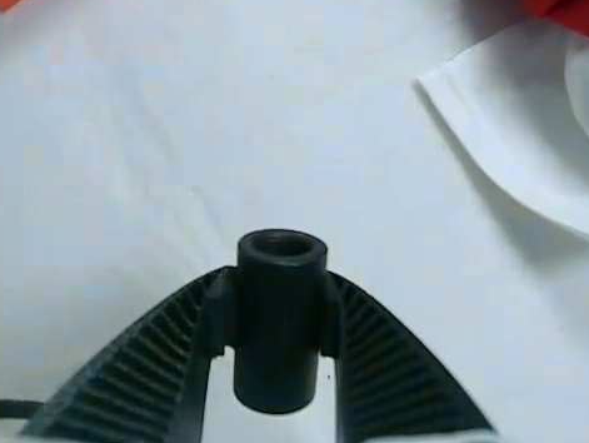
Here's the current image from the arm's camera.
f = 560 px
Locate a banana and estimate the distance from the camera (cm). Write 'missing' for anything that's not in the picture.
missing
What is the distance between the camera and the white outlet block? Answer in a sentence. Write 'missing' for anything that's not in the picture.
missing
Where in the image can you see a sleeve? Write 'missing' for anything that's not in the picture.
280,337
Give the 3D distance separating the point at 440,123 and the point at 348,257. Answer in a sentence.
The actual distance between the point at 440,123 and the point at 348,257 is close to 6.6 centimetres.
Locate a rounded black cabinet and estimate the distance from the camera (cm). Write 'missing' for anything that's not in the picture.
missing
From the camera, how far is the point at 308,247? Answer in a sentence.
The range from the camera to the point at 308,247 is 14.0 centimetres.
